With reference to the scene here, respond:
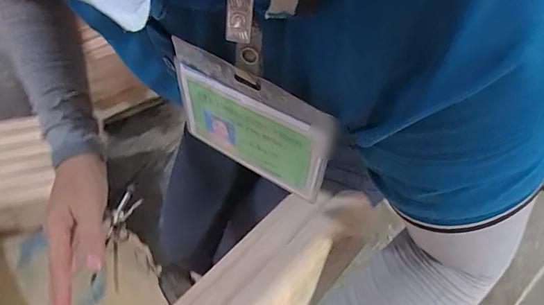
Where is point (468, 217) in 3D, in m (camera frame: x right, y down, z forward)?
(0.106, 0.035, 0.222)

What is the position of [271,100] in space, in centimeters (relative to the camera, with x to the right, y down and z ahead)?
(0.0, -2.6, 20.8)

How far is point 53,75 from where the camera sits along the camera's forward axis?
402 mm

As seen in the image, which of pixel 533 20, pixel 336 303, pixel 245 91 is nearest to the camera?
pixel 533 20

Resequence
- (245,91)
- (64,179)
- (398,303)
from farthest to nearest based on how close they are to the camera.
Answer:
(64,179) → (398,303) → (245,91)

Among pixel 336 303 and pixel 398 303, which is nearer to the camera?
pixel 398 303

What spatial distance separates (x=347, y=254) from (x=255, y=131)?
0.177 meters

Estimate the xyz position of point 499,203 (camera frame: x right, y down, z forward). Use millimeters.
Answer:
(117, 26, 212)

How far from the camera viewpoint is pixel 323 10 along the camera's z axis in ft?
0.516

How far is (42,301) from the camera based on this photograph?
0.915 m

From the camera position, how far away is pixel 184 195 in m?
0.680

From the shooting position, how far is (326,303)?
1.076ft

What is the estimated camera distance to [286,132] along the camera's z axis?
220 mm

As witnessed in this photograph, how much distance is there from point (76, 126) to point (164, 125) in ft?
3.030

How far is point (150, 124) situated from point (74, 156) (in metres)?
0.929

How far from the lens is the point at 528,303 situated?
41.61 inches

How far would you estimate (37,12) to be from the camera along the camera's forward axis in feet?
1.341

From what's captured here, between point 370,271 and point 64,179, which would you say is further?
point 64,179

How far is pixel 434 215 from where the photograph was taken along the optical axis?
224 millimetres

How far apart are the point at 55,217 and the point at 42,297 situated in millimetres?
699

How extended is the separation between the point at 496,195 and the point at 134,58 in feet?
0.867

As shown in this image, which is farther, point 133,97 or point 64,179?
point 133,97

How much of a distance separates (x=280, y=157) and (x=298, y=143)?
2.1cm
